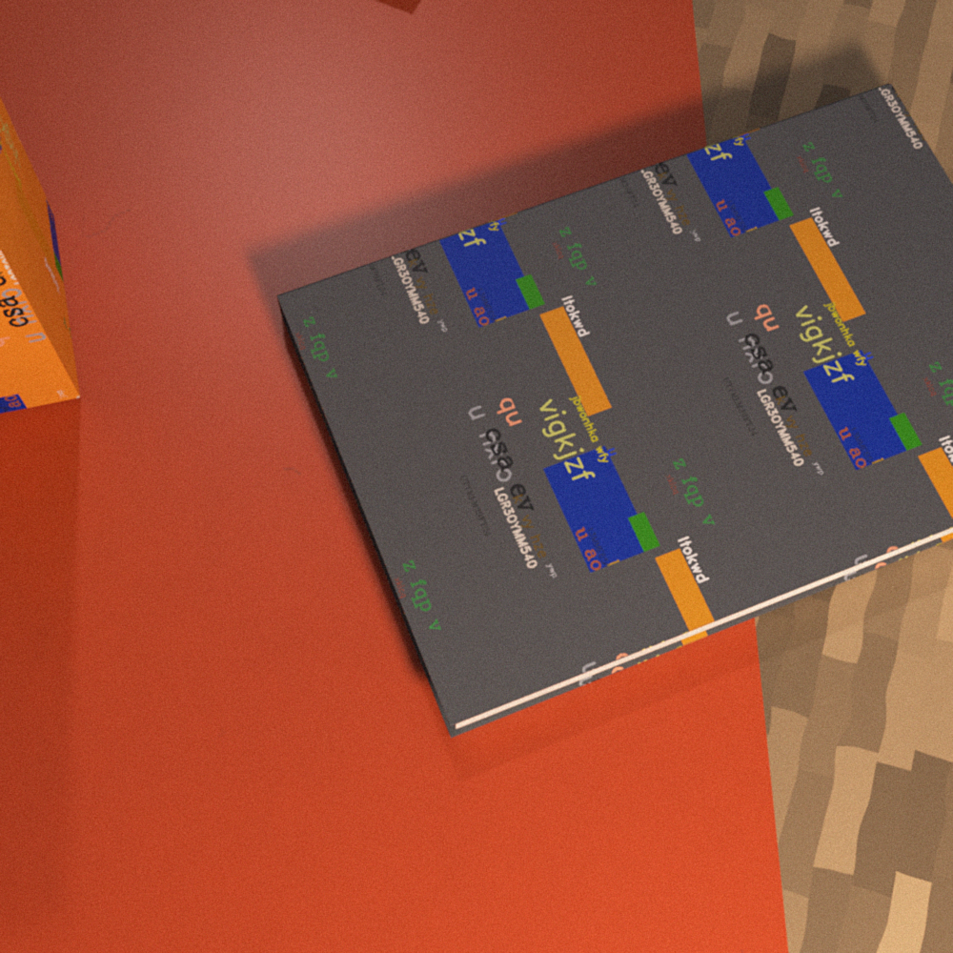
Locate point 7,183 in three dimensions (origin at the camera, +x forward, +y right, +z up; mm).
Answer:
(391, -118, 73)

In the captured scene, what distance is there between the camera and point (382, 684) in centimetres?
40.6

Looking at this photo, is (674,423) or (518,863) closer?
(518,863)

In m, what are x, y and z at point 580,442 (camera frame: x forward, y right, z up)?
(0.417, 0.028, 0.009)

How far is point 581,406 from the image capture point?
1.383ft

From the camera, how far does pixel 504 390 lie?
0.423 meters

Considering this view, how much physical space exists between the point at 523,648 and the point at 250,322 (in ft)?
0.417

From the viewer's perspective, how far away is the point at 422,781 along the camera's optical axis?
396 mm

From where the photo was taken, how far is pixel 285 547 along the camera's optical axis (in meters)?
0.420

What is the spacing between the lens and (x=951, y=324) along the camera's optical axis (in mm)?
431

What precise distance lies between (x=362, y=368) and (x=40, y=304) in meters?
0.086

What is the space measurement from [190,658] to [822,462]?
17.5 cm

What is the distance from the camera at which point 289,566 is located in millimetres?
418

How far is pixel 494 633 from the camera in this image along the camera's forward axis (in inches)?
15.63

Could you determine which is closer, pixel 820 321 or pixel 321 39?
pixel 820 321

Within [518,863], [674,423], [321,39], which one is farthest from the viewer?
[321,39]

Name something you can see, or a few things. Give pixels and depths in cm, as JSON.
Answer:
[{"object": "book", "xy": [648, 402], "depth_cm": 42.2}]

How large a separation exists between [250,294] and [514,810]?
166 millimetres
